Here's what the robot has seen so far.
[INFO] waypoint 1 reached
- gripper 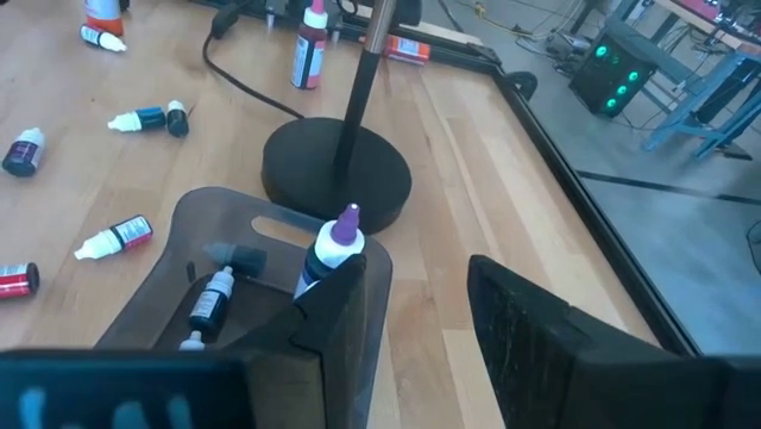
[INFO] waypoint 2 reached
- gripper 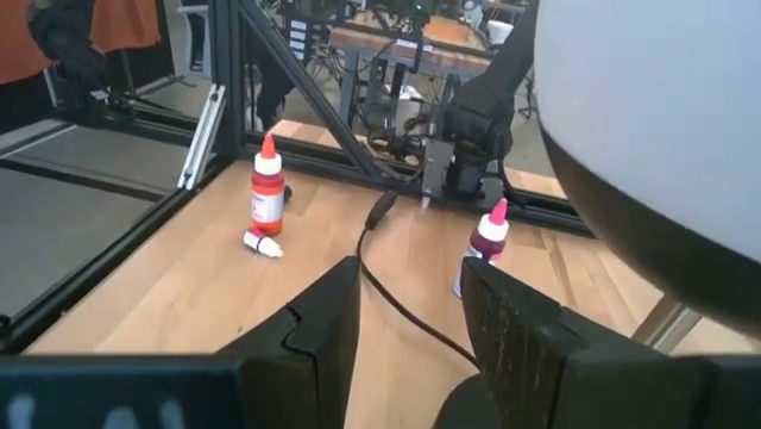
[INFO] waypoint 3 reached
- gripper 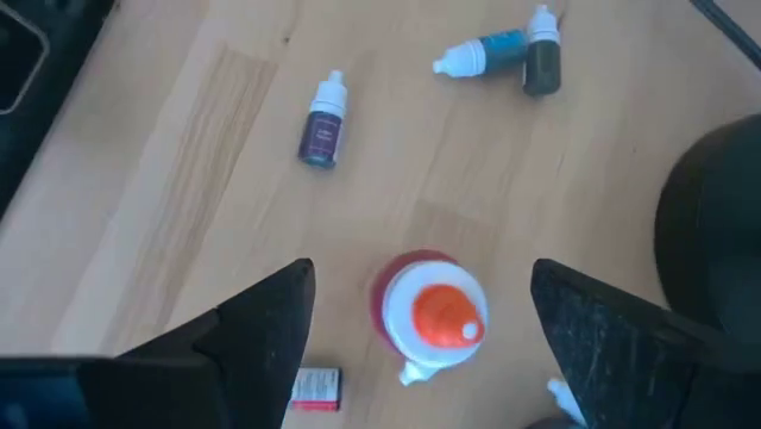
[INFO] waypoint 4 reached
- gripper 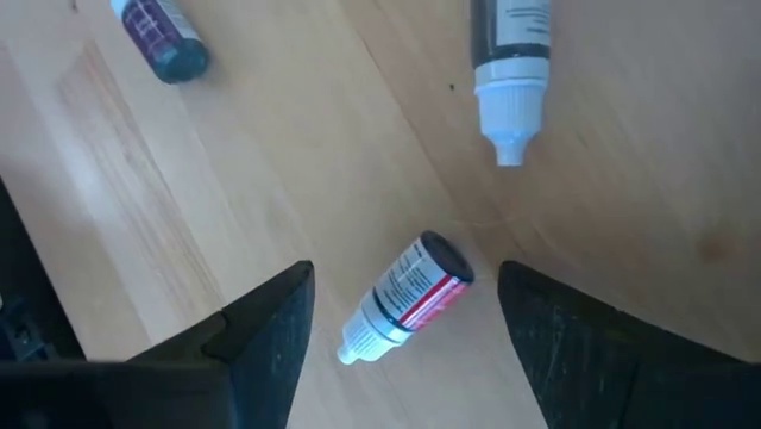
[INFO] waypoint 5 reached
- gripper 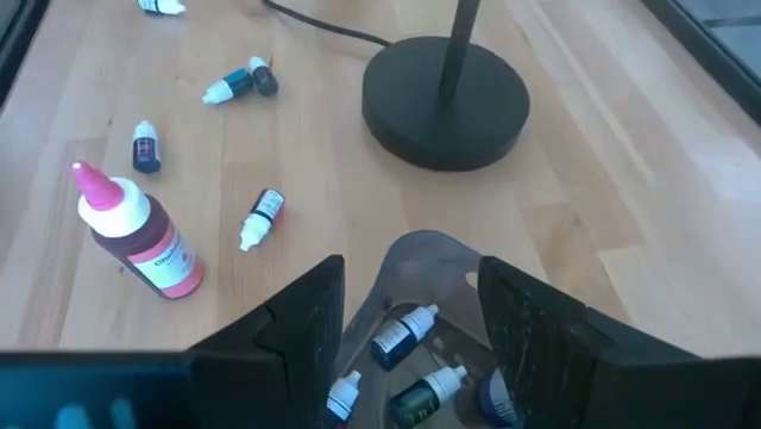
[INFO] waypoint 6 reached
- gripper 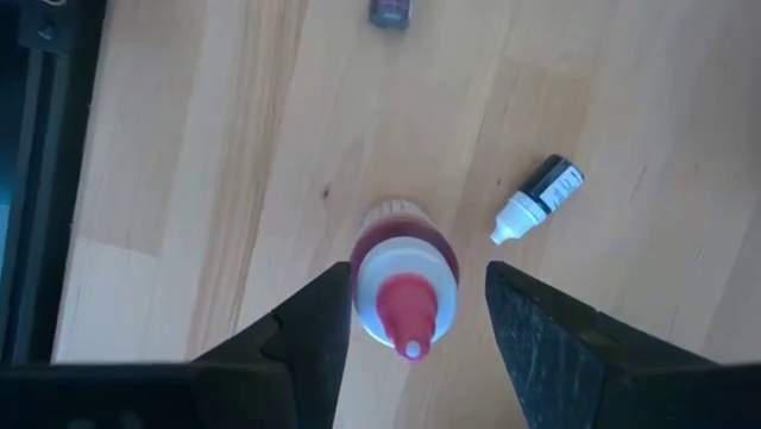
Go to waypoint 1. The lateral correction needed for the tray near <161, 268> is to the left.
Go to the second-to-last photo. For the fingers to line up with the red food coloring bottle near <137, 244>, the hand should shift 0.13 meters left.
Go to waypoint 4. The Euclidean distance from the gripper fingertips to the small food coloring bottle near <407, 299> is 0.01 meters.
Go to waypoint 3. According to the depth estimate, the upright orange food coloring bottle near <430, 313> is 0.09 meters from the camera.
